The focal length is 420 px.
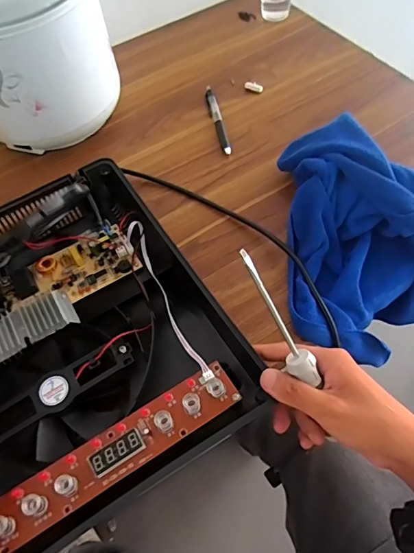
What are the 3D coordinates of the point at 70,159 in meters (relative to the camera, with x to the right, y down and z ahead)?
(-0.188, -0.161, 0.581)

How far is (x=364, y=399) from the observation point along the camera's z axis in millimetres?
317

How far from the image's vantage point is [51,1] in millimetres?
441

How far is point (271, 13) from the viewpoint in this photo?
0.752 metres

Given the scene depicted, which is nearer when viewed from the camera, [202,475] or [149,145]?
[149,145]

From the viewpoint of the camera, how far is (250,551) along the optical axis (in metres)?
0.912

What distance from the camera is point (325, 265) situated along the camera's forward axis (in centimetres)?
45.3

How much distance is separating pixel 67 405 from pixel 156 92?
0.491 meters

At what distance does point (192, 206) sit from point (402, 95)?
373 millimetres

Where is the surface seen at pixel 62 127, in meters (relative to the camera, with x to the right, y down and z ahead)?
(-0.188, -0.194, 0.547)

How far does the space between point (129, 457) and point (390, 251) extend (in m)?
0.338

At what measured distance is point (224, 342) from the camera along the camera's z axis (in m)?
0.393

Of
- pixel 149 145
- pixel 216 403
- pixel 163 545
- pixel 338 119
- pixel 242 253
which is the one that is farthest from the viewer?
pixel 163 545

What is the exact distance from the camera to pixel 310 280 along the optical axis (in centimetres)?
43.0

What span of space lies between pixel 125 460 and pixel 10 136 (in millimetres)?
444

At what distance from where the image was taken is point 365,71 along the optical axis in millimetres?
651

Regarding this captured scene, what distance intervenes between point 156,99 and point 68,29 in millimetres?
184

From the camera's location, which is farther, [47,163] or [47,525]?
[47,163]

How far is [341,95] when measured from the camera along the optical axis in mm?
638

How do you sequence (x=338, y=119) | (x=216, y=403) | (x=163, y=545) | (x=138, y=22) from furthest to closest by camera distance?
(x=163, y=545), (x=138, y=22), (x=338, y=119), (x=216, y=403)

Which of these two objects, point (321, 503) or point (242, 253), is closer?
point (242, 253)

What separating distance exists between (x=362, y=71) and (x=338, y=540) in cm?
64.8

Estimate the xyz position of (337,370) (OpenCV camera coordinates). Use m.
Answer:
(0.103, 0.074, 0.334)
